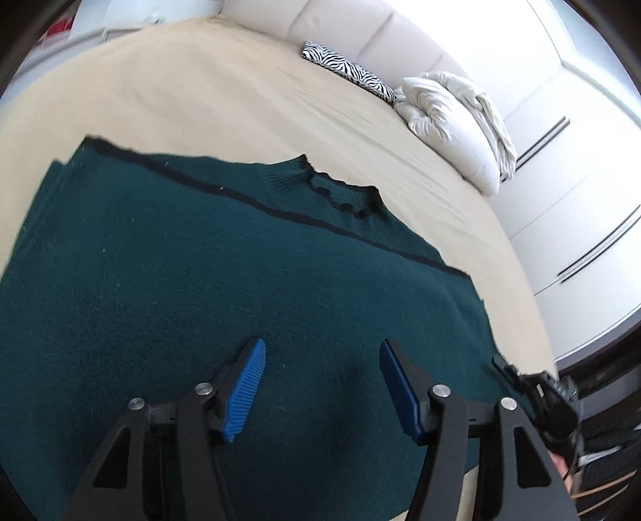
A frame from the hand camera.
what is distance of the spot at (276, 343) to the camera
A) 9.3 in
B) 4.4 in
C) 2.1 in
B)
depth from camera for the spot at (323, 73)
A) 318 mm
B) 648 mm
B)
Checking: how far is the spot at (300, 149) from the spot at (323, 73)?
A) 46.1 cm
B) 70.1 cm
B)
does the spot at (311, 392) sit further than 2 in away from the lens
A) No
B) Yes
B)
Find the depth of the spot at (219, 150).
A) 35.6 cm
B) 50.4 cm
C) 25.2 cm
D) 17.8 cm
D)
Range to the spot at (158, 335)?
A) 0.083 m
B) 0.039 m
A)
